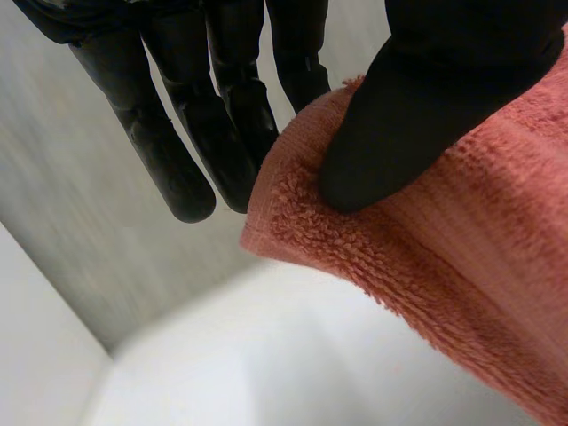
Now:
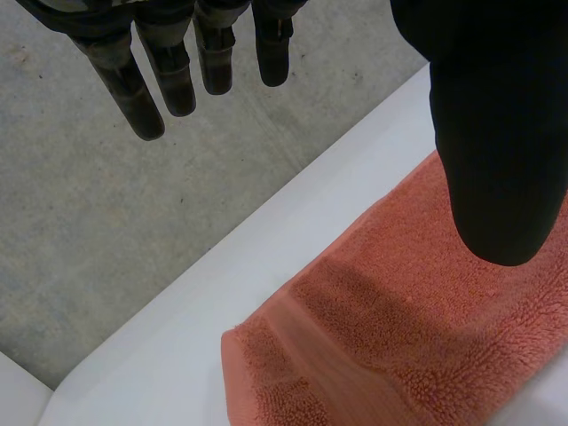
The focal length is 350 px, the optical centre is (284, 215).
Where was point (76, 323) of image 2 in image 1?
[141, 303]
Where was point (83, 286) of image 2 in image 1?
[153, 272]
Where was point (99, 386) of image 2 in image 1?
[159, 376]
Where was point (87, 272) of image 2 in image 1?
[158, 261]
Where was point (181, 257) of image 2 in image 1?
[243, 264]
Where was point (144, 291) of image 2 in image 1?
[204, 287]
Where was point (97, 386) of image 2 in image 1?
[156, 375]
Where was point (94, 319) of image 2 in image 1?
[156, 303]
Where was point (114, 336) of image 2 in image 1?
[172, 324]
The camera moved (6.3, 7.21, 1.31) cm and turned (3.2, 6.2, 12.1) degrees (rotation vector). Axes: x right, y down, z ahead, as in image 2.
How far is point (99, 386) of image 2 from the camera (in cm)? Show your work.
Same point in image 1: (159, 376)
Lens distortion: small
Corrected for the turn = (159, 376) rotated by (-3.2, -6.2, -12.1) degrees = (152, 436)
Parallax in x = 152 - 99 = 53 px
Pixels from centre = 152 - 284 = -132 px
Depth = (focal length * move right - pixels from centre * move ahead) / parallax = (350 * 6.3 - (-132) * 1.31) / 53 = (2205 - (-172.92)) / 53 = 2377.92 / 53 = 44.9 cm
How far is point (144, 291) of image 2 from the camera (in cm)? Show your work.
Same point in image 1: (204, 287)
Lens distortion: small
Corrected for the turn = (204, 287) rotated by (-3.2, -6.2, -12.1) degrees = (182, 330)
Parallax in y = 330 - 291 = 39 px
Pixels from centre = 330 - 215 = 115 px
Depth = (focal length * move down - pixels from centre * move ahead) / parallax = (350 * 7.21 - 115 * 1.31) / 39 = (2523.5 - 150.65) / 39 = 2372.85 / 39 = 60.8 cm
